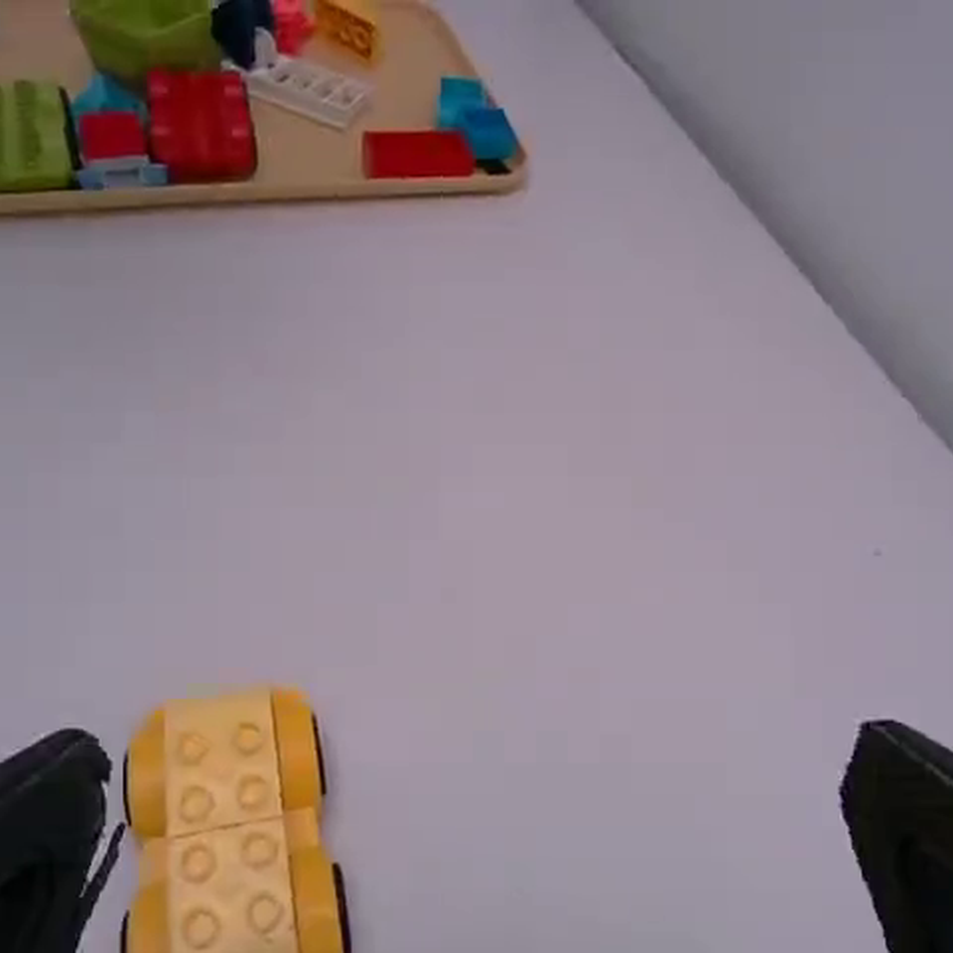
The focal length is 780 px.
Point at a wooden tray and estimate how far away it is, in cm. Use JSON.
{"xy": [306, 163], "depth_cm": 48.6}
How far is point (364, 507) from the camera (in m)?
0.339
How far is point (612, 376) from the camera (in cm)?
41.6
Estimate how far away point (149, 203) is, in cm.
43.6
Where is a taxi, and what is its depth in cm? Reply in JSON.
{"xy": [223, 795], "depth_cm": 22.4}
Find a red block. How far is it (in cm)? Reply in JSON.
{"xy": [417, 153], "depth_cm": 48.3}
